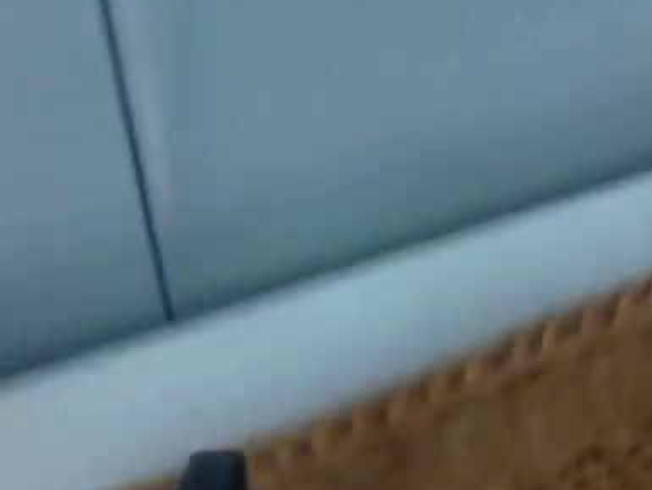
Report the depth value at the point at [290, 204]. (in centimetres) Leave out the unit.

42.8

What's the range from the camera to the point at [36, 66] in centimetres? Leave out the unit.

29.1

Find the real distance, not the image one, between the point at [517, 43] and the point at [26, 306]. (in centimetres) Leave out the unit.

21.3

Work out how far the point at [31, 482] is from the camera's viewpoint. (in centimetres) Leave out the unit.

33.4

